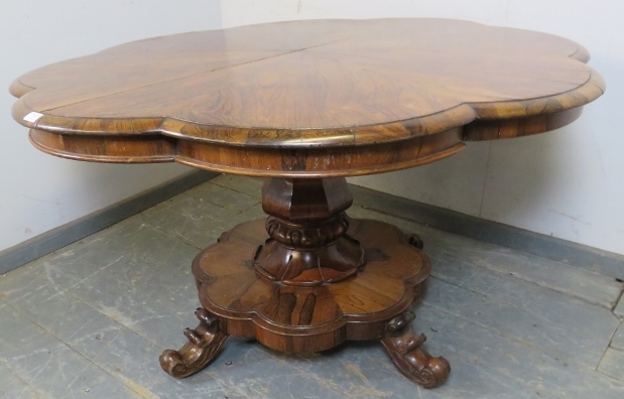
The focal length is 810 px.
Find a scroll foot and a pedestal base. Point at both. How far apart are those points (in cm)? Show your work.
Scroll foot: pixel (413, 354), depth: about 195.6 cm
Pedestal base: pixel (312, 304), depth: about 202.1 cm
Difference in the image plane: about 26.9 cm
Depth difference = 202.1 - 195.6 = 6.5 cm
Distance = sqrt(difference in the image plane^2 + depth difference^2) = sqrt(26.9^2 + 6.5^2) = 27.7 cm
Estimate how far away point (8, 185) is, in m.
2.470
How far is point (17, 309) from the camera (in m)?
2.301
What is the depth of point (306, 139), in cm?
144.7
